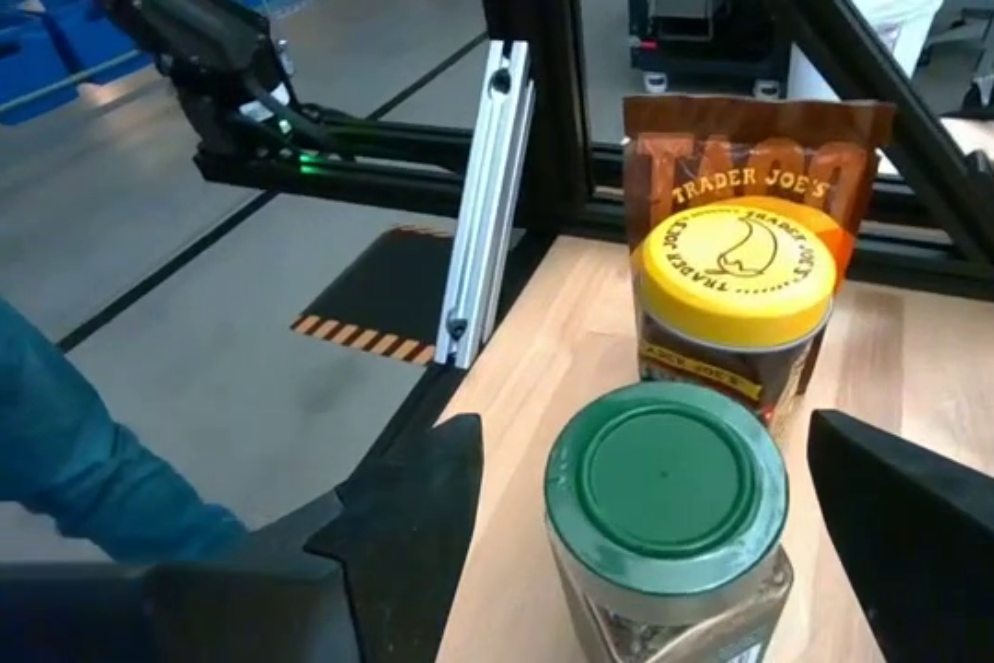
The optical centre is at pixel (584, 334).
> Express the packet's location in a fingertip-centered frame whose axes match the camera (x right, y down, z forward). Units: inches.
(1.9, -2.9, 3.0)
